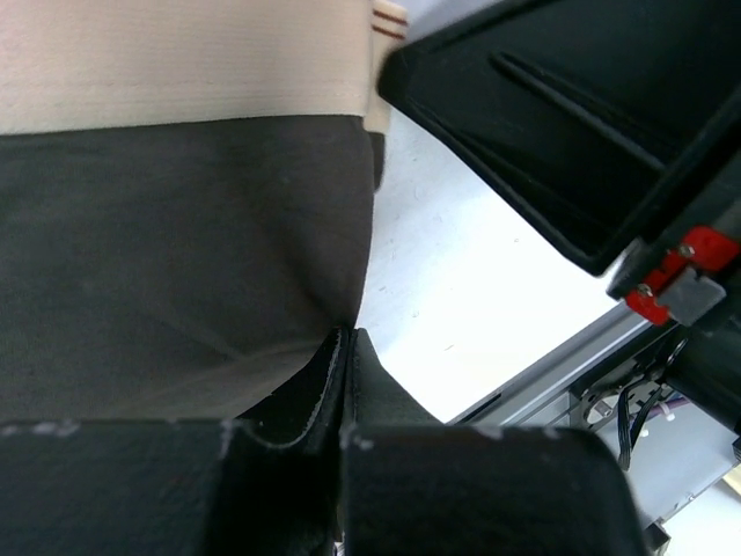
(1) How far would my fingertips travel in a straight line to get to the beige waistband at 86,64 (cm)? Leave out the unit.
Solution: 10
